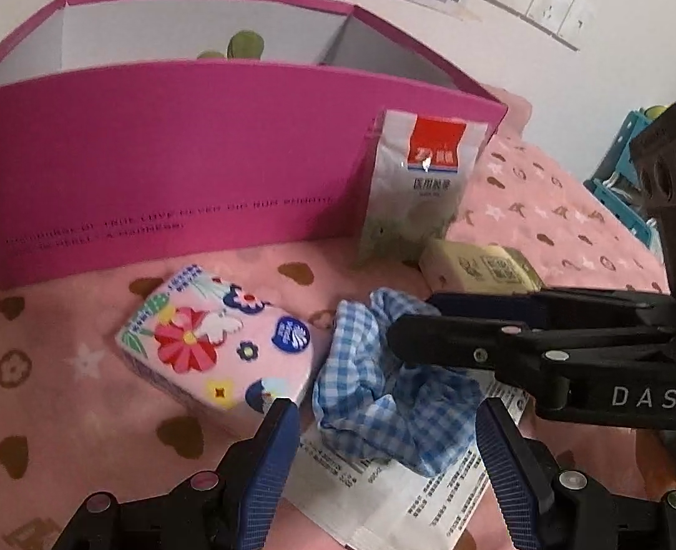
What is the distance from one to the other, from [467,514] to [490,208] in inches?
10.44

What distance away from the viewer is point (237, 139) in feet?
0.522

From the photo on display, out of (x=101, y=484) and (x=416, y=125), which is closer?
(x=101, y=484)

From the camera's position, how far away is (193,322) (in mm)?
142

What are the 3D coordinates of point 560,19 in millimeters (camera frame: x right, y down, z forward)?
(328, -415, 434)

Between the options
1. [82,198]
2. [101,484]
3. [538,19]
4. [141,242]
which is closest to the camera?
[101,484]

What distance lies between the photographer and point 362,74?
157 mm

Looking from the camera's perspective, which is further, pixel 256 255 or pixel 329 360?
pixel 256 255

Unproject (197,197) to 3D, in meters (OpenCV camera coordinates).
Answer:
(-0.068, -0.037, 0.174)

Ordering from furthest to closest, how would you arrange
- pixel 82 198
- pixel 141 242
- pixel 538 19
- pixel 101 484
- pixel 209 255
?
pixel 538 19 > pixel 209 255 > pixel 141 242 > pixel 82 198 > pixel 101 484

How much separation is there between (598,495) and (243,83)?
6.83 inches

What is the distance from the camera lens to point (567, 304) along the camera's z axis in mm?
163

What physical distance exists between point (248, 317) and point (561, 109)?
0.721 meters

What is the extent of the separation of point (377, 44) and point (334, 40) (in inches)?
3.02

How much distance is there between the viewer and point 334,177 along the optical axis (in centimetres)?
20.1

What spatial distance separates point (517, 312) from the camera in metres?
0.175

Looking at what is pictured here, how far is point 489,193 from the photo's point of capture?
0.344 metres

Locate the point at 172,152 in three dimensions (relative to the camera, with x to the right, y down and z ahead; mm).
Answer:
(-72, -53, 149)

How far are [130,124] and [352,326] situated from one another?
12.3cm

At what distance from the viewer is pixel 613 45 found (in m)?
0.497

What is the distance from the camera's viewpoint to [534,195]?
38.0 centimetres

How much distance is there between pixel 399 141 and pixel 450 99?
0.121ft
